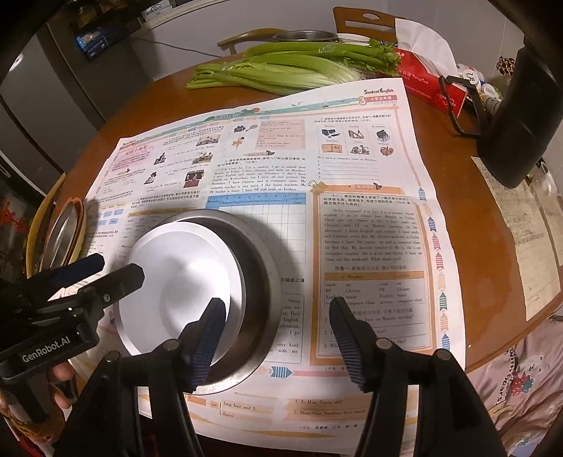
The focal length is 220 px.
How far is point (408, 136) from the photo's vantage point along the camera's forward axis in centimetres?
22.4

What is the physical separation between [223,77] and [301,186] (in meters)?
0.322

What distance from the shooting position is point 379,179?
0.690 ft

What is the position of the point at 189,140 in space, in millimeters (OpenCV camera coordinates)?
(-137, -161, 280)

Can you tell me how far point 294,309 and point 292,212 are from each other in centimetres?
9.1

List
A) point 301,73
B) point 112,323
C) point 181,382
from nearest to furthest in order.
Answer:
1. point 181,382
2. point 112,323
3. point 301,73

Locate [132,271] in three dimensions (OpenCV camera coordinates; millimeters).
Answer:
(-111, 20, 135)

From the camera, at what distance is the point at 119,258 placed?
21.3cm

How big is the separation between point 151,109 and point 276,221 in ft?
1.544

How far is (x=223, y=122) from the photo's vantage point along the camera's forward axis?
0.285m

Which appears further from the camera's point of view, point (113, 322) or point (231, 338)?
point (113, 322)

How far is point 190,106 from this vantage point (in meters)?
0.335

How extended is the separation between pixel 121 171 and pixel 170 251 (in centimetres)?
26.2

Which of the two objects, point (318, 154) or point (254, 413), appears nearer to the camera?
point (254, 413)

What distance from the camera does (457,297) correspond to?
0.150 m

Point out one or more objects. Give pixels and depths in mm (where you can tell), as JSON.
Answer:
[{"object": "red tissue pack", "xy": [426, 81]}, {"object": "bowl", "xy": [260, 266], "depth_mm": 164}, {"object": "plate", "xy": [175, 281], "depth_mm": 176}]

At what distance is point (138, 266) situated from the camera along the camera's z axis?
0.468 ft

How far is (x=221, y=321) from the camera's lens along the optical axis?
0.355ft
